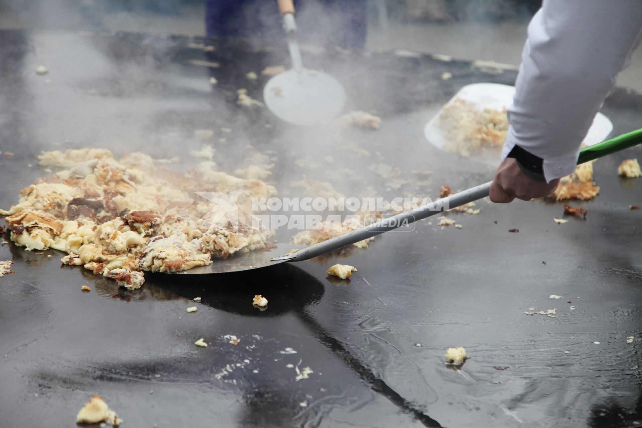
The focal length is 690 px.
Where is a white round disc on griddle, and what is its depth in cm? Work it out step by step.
Location: (498, 103)
Endpoints: (435, 114), (612, 124)
Span in the image = sqrt((612 - 435)^2 + (124 - 114)^2) = 177 px
Physical span ≈ 32.0 cm
Depth = focal length * physical span / span in the image = 690 * 32.0 / 177 = 124.7 cm
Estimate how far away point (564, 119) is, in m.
0.729
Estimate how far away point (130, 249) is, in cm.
87.9
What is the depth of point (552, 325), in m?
0.819
